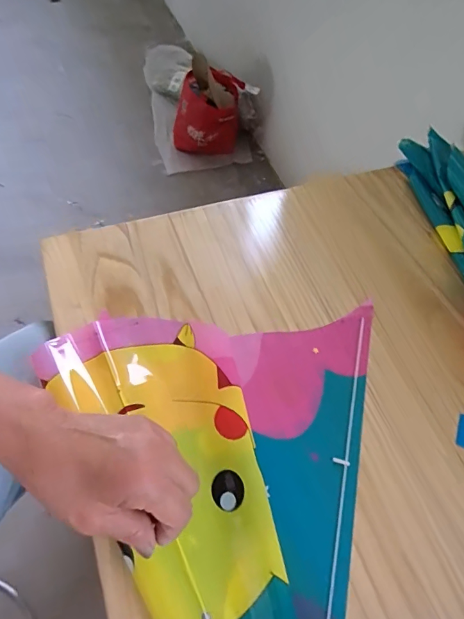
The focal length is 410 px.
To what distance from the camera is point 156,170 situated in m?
1.380

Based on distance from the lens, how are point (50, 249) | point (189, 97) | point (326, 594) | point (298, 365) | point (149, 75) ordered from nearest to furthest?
point (326, 594)
point (298, 365)
point (50, 249)
point (189, 97)
point (149, 75)

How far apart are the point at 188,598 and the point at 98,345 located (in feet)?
0.888

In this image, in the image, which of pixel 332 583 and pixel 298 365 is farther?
pixel 298 365

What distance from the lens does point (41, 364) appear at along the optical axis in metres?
0.436

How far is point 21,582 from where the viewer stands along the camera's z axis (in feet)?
2.597

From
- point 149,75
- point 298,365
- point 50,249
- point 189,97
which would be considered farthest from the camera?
point 149,75

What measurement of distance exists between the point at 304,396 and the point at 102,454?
10.40 inches

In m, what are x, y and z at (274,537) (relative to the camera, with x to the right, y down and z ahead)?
(0.039, 0.212, 0.377)

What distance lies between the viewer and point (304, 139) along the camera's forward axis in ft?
4.664

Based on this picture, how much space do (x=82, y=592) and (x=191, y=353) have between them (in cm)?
66.1

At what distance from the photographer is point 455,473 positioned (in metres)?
0.439

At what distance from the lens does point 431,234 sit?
0.617 metres

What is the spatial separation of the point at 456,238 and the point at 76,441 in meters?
0.568

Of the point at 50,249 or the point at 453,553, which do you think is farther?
the point at 50,249

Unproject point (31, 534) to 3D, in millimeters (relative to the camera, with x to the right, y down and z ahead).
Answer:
(-399, 448, 811)

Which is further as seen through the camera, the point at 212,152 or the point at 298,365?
the point at 212,152

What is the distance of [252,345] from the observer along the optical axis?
1.599 ft

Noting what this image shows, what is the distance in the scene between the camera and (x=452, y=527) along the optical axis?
41.4 centimetres

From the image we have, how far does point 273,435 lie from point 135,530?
197 mm

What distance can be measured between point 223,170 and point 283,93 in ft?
1.011

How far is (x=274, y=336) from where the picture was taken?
1.648 feet

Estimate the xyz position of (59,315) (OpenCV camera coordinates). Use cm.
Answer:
(-21.3, 0.8, 50.2)
